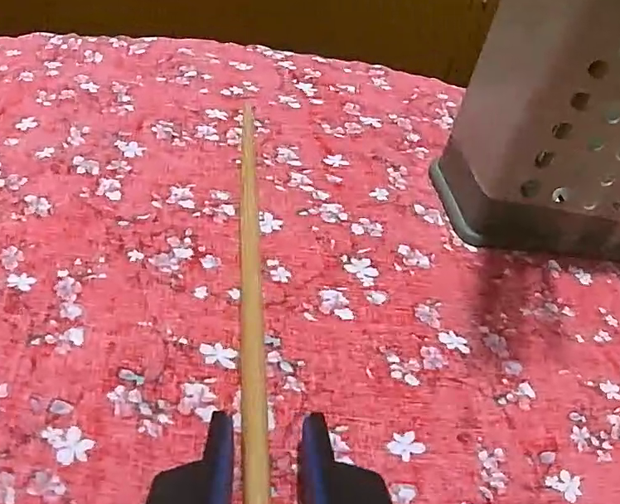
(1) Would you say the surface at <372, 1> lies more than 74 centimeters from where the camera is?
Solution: Yes.
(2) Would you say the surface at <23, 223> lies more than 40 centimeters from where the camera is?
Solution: No.
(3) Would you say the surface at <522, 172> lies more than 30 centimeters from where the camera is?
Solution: No.
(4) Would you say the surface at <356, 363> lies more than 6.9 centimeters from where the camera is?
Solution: Yes.
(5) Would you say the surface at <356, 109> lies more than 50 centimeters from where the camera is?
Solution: No.
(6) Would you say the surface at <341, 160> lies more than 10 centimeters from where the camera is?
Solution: Yes.
